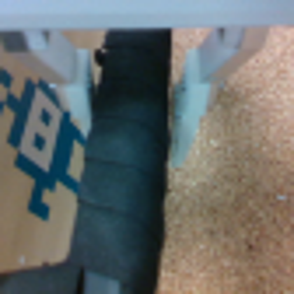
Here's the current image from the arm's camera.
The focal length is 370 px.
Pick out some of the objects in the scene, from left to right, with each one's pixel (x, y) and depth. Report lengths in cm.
- wooden board: [40, 141], 19.7 cm
- black segmented tube: [120, 225], 11.1 cm

